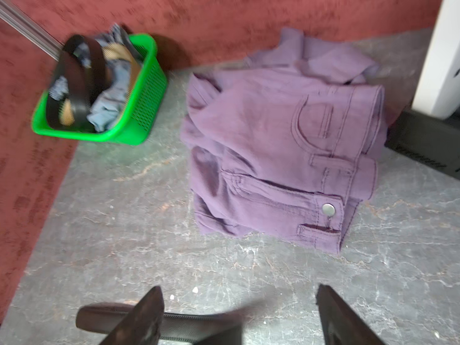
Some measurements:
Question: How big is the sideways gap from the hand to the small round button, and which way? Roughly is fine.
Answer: 12 cm right

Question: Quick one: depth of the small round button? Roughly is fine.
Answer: Around 29 cm

